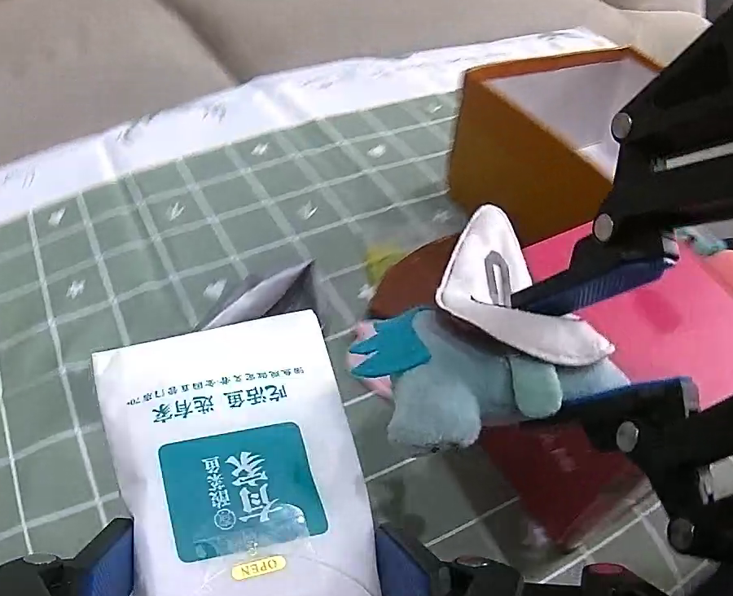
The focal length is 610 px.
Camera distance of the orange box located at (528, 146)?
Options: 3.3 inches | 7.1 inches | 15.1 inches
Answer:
15.1 inches
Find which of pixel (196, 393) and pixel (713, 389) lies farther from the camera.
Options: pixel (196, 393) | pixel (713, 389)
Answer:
pixel (713, 389)
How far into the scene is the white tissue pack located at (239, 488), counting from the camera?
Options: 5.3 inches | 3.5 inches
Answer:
5.3 inches
